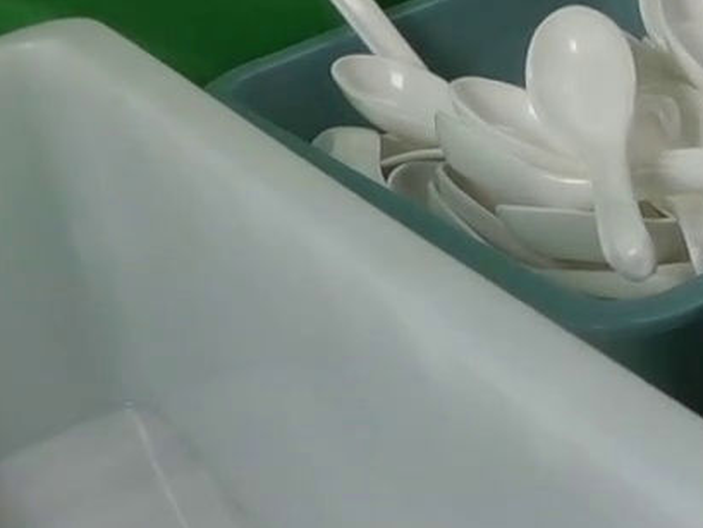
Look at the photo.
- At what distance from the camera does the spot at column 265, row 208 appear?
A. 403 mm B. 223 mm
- A
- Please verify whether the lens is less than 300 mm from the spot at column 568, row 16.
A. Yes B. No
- B
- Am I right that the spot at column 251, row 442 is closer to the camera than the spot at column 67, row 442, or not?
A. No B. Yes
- B
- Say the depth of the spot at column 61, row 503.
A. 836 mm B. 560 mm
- B
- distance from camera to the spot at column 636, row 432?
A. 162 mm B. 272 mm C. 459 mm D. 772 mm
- B
